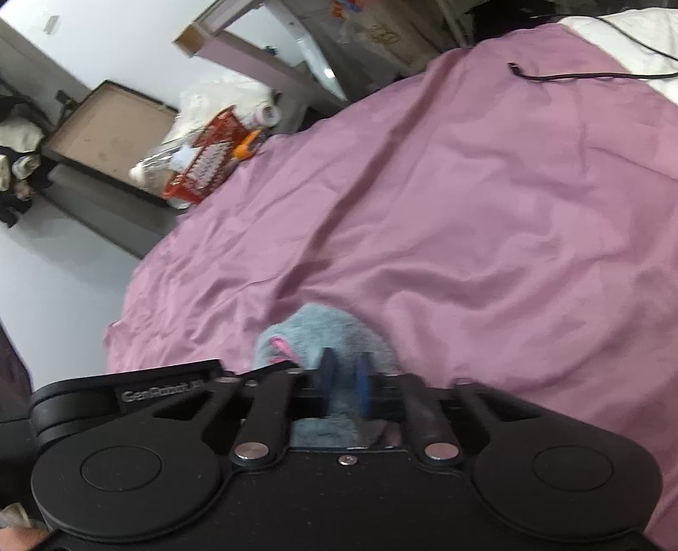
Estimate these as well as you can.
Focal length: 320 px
Who's farther from the camera here, the spot at pixel column 368, row 248 or the spot at pixel column 476, row 265? Tell me briefly.

The spot at pixel column 368, row 248 is further.

Who's farther from the camera here, the spot at pixel column 166, row 349 or the spot at pixel column 390, row 258? Tell me briefly.

The spot at pixel column 166, row 349 is further.

Who's farther from the camera here, the spot at pixel column 589, row 107 or the spot at pixel column 578, row 383? Tell me briefly.

The spot at pixel column 589, row 107 is further.

From this vantage point, how far off is the spot at pixel column 613, row 260? (in inches) A rough figure will do. Tell me briefly.

About 5 inches from the camera.

